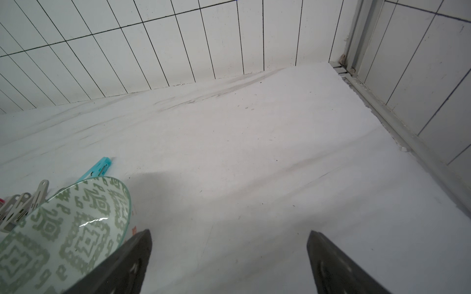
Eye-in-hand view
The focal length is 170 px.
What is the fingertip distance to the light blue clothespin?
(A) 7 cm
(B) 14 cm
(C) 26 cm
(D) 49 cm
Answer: (C)
